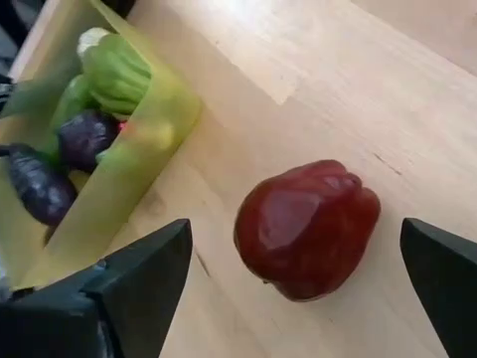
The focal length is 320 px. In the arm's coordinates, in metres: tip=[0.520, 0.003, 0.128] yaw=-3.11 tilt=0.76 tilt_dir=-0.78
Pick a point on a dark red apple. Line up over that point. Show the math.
Dark red apple: at (307, 229)
Where the gripper would land: (370, 235)
Gap right in the image ≈ -0.023 m
Gap up in the image ≈ 0.003 m
Image right, in the arm's axes = (cos(yaw), sin(yaw)) = (cos(-3.11), sin(-3.11)) = (-1.000, -0.032)
Image up, in the arm's axes = (-sin(yaw), cos(yaw)) = (0.032, -1.000)
Move = gap right × image right + gap up × image up = -0.023 × (-1.000, -0.032) + 0.003 × (0.032, -1.000) = (0.023, -0.002) m
New position = tip + move = (0.520, 0.003) + (0.023, -0.002) = (0.543, 0.001) m
Length of the move = √(0.023² + (-0.002)²) = 0.023 m
Already lined up (within 0.02 m)? 0.023 ≥ 0.02, so no
